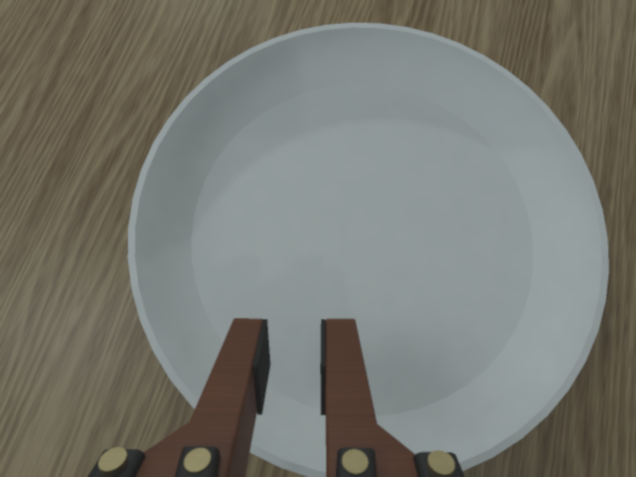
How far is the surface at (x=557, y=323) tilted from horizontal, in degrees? 45
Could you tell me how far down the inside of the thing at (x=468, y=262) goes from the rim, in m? 0.019
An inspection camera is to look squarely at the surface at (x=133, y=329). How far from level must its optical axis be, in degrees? 90
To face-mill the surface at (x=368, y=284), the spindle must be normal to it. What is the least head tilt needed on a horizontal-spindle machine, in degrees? 90
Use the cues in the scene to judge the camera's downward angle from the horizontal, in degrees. 75
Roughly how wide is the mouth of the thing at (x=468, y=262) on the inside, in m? 0.175
